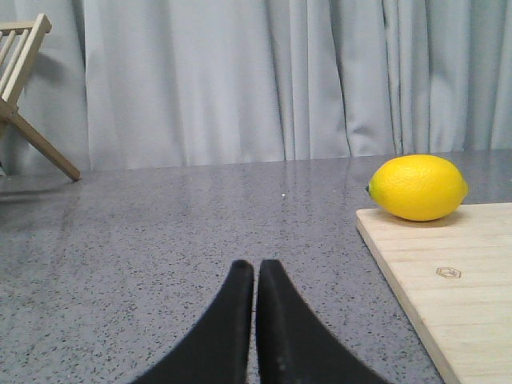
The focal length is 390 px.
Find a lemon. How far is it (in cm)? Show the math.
Location: (418, 188)
Endpoints: (417, 154), (417, 221)
Apparent size = 221 - 154 = 67 px
Actual size: about 6.4 cm
Depth = focal length * actual size / apparent size = 390 * 6.4 / 67 = 37.3 cm
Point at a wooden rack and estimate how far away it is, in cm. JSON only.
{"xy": [25, 67], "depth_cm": 58.5}
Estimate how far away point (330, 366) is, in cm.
6.6
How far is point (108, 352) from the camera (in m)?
0.267
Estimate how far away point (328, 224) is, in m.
0.448
